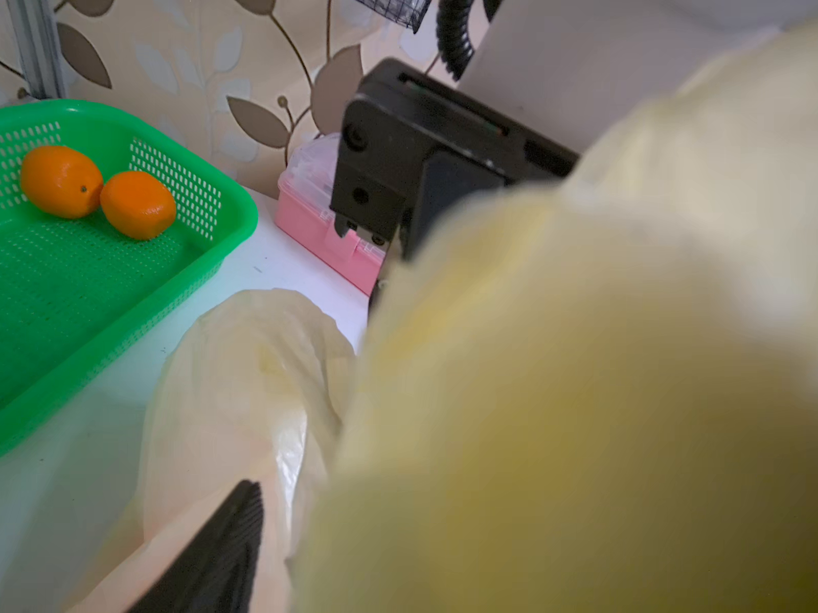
Robot self-check: advance 51 centimeters in gripper direction; still short of the green basket @ column 15, row 297? Answer yes or no.
no

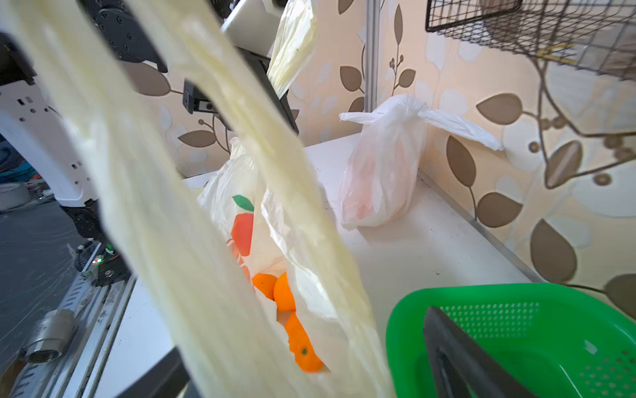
Robot self-check: advance 8.7 centimeters in gripper direction; still short of the basket @ column 557, row 337? Answer yes or no.
yes

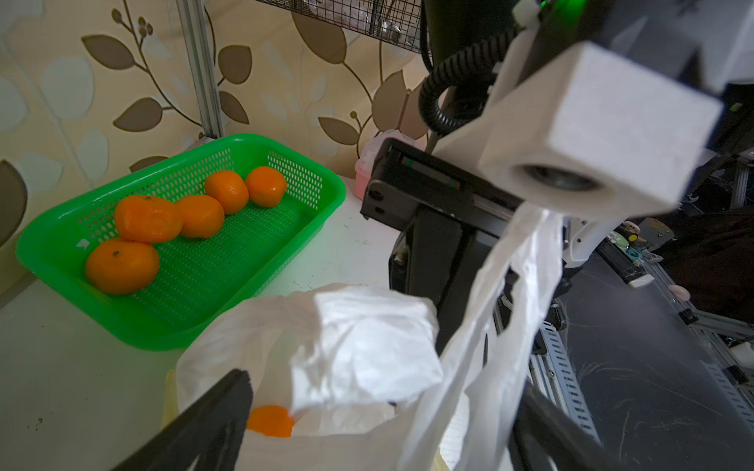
Robot self-check: advance 67 centimeters in gripper direction; still short of the green basket @ column 218, row 270? Answer yes or no.
no

